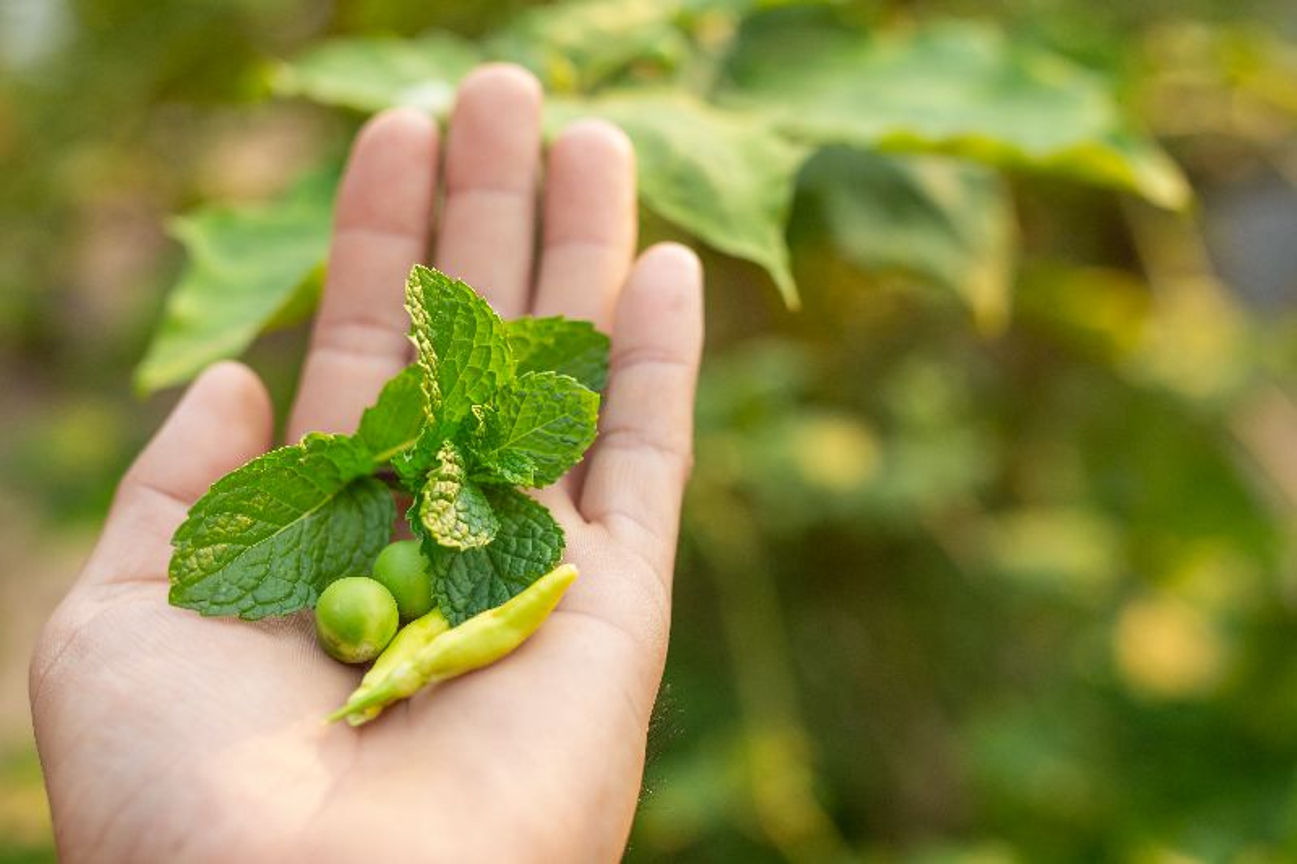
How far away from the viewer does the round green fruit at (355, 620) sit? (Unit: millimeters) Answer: 266
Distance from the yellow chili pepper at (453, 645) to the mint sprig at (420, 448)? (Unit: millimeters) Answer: 34
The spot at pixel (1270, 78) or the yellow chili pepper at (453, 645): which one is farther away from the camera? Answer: spot at pixel (1270, 78)
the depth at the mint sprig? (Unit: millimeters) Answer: 280
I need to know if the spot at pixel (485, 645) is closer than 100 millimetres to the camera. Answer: No.
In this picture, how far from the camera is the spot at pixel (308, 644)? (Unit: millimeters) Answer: 275
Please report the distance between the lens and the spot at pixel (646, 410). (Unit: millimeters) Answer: 290
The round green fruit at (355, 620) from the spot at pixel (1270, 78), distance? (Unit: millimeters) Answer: 209
